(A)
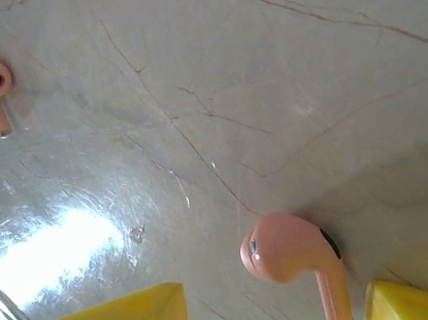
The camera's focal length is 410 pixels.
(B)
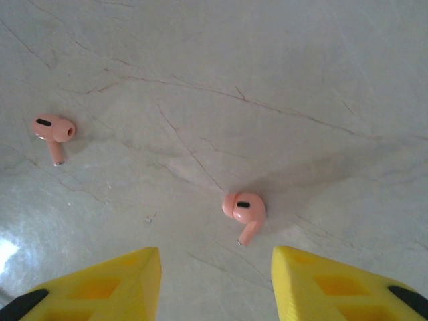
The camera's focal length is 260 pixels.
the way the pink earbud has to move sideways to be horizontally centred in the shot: right.
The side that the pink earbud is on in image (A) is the right.
